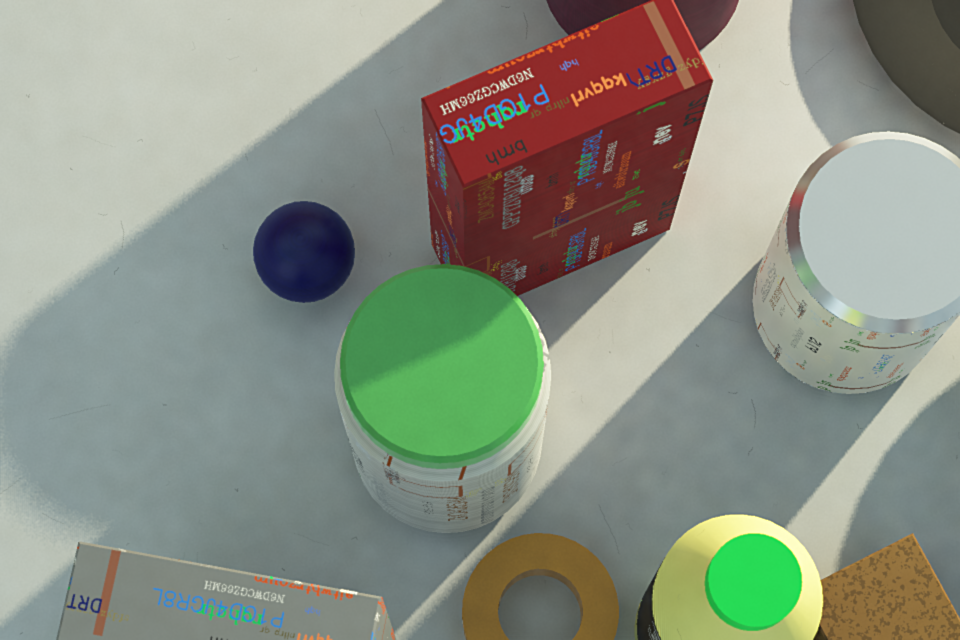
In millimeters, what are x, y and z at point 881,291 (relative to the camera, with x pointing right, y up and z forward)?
(140, 10, 798)

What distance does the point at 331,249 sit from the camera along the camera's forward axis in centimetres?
87.8

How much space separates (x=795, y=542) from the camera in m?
0.775

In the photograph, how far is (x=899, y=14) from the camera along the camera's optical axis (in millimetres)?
927

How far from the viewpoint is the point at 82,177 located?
0.922 meters

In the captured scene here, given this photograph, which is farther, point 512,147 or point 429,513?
point 429,513

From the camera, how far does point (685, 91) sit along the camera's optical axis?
29.33 inches

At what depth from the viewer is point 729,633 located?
0.746 metres

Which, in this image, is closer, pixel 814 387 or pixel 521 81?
pixel 521 81

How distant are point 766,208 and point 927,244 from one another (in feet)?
0.414

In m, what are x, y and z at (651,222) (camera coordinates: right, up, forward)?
(0.067, 0.038, 0.892)

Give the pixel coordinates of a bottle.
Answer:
[733, 586]

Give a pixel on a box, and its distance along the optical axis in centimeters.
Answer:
(565, 148), 74.6 centimeters

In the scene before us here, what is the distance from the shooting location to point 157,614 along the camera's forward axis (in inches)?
28.01

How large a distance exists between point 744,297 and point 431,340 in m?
0.194

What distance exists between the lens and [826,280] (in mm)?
799

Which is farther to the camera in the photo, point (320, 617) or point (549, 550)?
point (549, 550)

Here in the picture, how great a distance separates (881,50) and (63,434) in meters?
0.360

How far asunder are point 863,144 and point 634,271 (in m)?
0.134
